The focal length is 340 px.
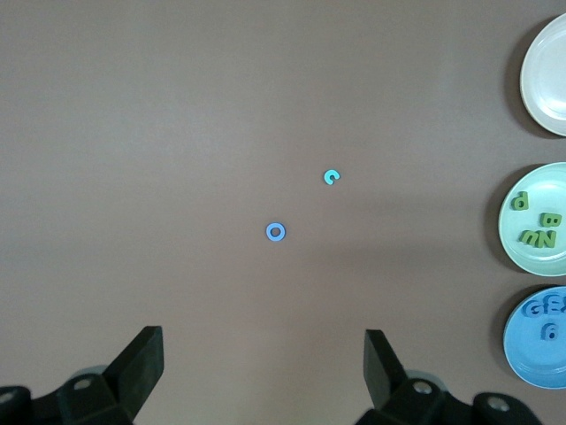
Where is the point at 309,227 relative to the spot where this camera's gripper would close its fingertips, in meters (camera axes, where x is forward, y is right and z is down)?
(0.444, 0.053, -0.043)

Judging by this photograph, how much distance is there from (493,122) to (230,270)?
0.524m

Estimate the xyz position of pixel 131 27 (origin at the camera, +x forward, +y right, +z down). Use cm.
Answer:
(56.1, -25.5, -31.1)

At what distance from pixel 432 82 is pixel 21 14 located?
687 mm

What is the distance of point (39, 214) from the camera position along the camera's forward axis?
0.607 metres

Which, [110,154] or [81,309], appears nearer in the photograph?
[110,154]

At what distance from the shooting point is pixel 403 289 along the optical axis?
62.5cm

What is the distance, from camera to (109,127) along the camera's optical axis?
0.584 m

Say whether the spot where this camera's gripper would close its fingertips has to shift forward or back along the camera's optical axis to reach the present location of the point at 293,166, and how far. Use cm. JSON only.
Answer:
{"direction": "forward", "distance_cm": 42.9}

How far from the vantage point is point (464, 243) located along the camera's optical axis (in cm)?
61.2

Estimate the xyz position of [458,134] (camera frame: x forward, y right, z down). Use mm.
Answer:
(584, 296, -141)

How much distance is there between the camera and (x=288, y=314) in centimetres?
63.2

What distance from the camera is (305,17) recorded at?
0.558 metres

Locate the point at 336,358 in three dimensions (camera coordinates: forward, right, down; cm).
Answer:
(64.5, 9.6, 26.7)

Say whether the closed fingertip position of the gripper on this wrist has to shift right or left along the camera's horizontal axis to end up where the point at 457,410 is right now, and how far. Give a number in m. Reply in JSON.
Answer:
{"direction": "right", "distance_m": 0.062}

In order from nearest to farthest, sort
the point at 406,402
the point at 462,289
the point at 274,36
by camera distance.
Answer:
the point at 406,402 → the point at 274,36 → the point at 462,289

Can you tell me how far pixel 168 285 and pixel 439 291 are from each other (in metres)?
0.496

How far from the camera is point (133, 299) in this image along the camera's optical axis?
62.9 centimetres

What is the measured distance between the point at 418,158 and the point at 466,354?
15.06 inches

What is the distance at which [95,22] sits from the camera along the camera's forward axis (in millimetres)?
560

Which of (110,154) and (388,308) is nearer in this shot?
(110,154)

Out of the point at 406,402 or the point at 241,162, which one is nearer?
the point at 406,402

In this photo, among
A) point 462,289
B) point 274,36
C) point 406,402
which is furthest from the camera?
point 462,289

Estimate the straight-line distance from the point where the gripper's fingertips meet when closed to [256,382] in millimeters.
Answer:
554

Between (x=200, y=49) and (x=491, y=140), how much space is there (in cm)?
51.7

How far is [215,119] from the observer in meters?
0.582

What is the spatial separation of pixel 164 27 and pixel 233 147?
0.225 meters
